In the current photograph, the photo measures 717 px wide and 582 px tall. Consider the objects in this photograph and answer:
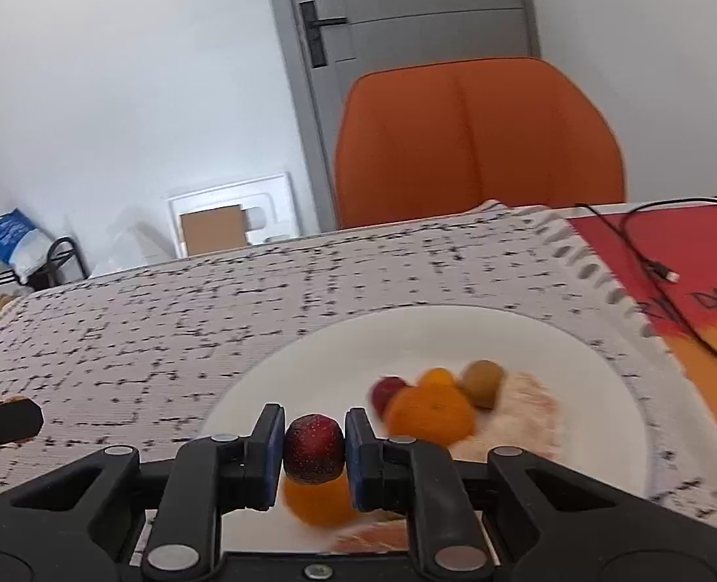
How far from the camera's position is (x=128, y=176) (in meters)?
1.68

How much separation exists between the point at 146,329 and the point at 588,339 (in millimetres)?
349

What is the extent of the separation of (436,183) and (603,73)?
790mm

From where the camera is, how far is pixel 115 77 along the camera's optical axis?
149.8 cm

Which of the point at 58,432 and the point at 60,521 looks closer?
the point at 60,521

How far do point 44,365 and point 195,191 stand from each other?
144.6 cm

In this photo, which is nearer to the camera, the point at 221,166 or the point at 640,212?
the point at 640,212

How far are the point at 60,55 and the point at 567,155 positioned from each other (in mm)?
1739

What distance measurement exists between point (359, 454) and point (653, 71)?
117.1 cm

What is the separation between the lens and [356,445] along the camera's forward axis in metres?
0.10

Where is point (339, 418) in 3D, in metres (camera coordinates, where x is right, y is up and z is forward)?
(-0.010, -0.069, 0.261)

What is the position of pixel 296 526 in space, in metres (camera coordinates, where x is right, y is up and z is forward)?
(-0.026, -0.105, 0.200)

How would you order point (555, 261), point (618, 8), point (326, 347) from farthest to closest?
point (618, 8), point (555, 261), point (326, 347)

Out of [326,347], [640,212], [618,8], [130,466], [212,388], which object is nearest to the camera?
[130,466]

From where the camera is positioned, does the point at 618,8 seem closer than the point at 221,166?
Yes

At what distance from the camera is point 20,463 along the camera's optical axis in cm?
25.9

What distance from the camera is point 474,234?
456 mm

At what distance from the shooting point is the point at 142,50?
1464 millimetres

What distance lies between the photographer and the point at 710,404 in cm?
22.7

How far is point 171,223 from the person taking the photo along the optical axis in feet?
5.76

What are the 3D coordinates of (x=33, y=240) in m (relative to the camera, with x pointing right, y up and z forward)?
(-1.289, 0.208, 1.638)

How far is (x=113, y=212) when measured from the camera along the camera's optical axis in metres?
1.73

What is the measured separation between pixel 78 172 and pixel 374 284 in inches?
68.01
